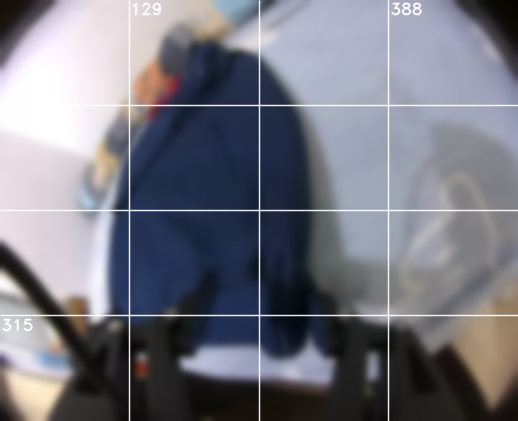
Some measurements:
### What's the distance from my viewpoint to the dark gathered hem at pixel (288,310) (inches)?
Relative to the camera, the dark gathered hem at pixel (288,310) sits at a depth of 4.0 inches.

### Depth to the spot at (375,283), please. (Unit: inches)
From the look of it, the spot at (375,283) is 3.8 inches from the camera.

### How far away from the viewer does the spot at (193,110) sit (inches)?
The picture puts the spot at (193,110) at a depth of 10.4 inches.

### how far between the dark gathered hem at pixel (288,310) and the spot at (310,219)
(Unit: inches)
The dark gathered hem at pixel (288,310) and the spot at (310,219) sit about 2.4 inches from each other.

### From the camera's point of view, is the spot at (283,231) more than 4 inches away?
yep

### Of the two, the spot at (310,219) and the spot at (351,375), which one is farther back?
Comparing the spot at (310,219) with the spot at (351,375), the object at greater depth is the spot at (310,219).

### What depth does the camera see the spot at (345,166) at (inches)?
Along the camera's viewing axis, the spot at (345,166) is 4.8 inches out.

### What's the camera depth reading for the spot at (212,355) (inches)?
In this image, the depth of the spot at (212,355) is roughly 6.6 inches.

